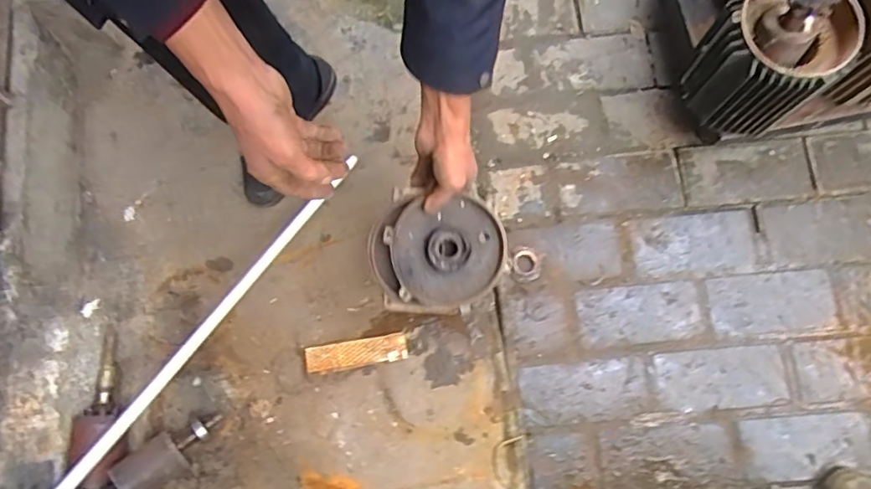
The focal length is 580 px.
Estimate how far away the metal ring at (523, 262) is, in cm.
105.3
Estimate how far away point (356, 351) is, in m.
0.890
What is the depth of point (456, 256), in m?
0.738
